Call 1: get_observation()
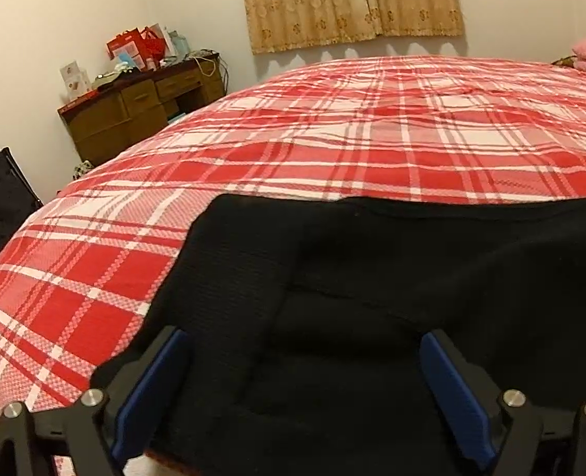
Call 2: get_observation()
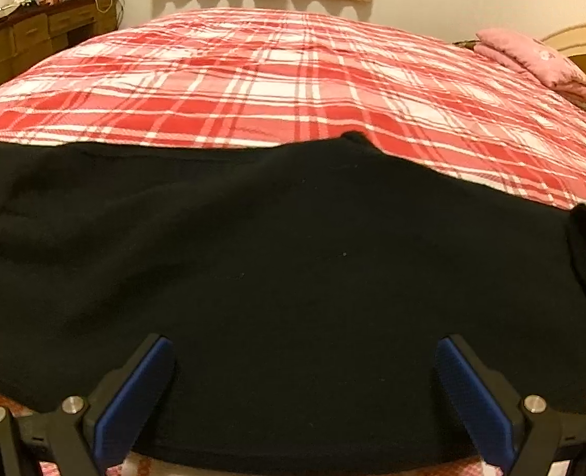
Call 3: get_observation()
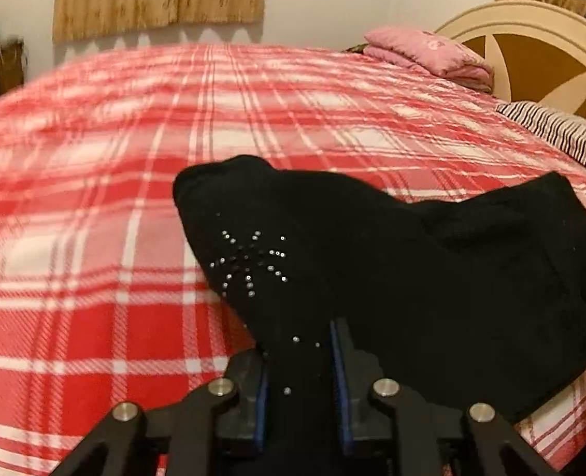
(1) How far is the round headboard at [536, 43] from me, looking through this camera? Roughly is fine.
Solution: 84cm
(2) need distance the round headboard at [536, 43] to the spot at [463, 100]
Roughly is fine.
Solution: 68cm
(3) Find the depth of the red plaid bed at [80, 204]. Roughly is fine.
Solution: 21cm
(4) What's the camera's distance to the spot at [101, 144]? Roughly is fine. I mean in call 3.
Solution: 29cm
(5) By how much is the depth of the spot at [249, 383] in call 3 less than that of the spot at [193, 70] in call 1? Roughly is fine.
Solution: 182cm
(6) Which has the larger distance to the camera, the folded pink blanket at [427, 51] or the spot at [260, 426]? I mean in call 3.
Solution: The folded pink blanket at [427, 51]
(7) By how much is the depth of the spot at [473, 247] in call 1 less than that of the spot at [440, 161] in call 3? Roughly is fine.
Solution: 22cm
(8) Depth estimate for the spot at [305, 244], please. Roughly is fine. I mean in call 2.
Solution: 14cm
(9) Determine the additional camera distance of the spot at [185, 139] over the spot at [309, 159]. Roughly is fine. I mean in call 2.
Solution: 4cm
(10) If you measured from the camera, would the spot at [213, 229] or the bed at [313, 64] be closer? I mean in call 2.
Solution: The spot at [213, 229]
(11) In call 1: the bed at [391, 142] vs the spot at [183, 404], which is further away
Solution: The bed at [391, 142]
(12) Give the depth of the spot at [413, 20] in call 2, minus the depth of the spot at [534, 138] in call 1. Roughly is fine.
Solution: 150cm
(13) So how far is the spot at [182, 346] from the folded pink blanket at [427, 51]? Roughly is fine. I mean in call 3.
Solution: 134cm
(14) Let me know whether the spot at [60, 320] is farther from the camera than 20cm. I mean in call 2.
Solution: No
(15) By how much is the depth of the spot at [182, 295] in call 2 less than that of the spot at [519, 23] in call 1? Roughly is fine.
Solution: 125cm
